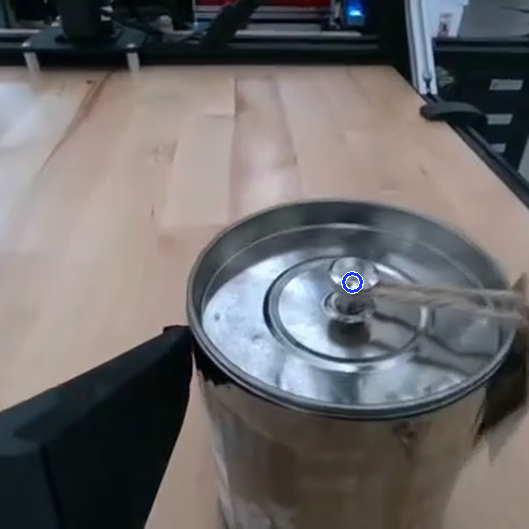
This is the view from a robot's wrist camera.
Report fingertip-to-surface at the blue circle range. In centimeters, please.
1.8cm
